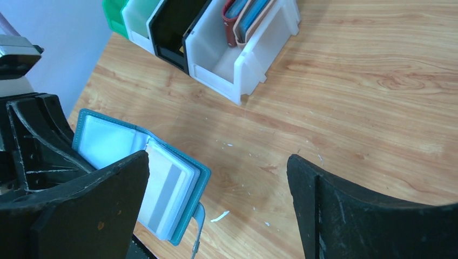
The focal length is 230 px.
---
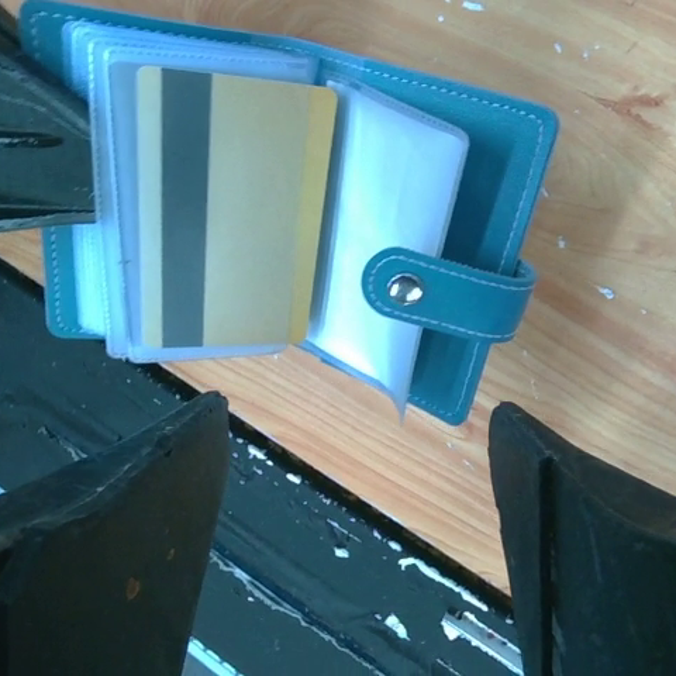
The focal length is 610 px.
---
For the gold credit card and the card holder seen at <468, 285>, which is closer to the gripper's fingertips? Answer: The card holder.
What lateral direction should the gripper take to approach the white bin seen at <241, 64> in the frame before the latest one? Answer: Right.
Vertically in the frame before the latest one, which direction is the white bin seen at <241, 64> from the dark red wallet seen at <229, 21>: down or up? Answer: Down.
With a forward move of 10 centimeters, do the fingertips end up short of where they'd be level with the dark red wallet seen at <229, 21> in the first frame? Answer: Yes.
